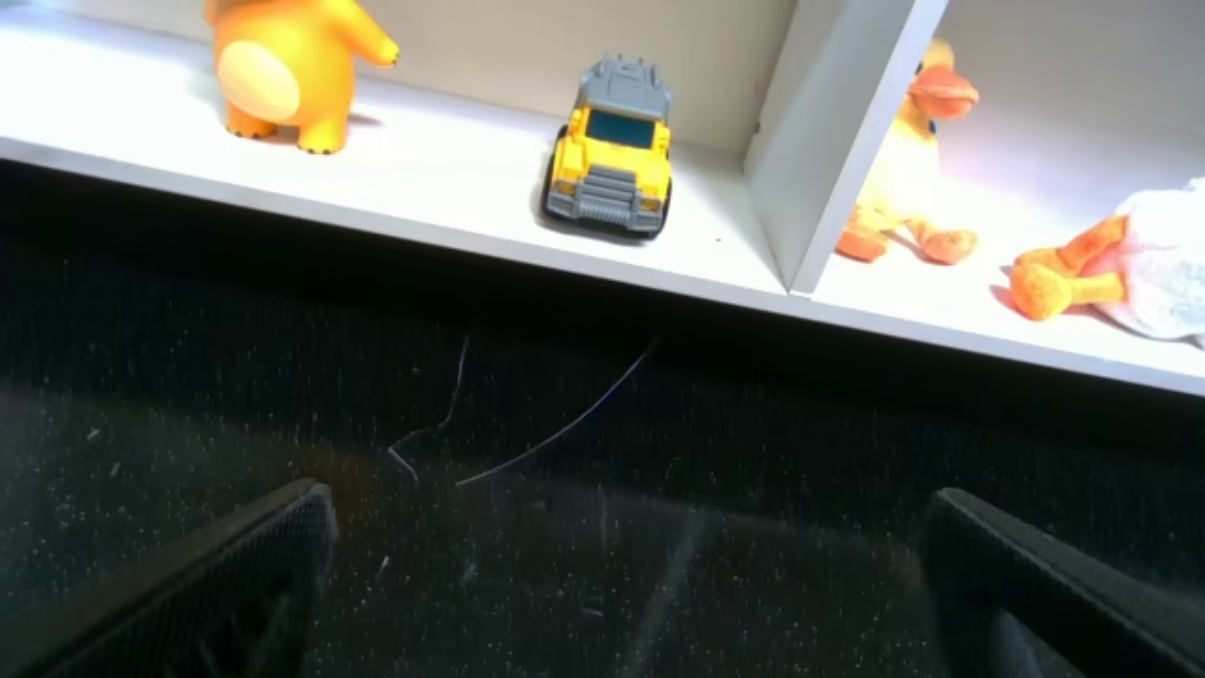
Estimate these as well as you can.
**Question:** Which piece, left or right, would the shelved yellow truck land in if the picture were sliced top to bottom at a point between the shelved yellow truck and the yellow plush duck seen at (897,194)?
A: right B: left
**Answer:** B

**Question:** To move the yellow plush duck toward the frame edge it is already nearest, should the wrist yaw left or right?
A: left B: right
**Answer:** A

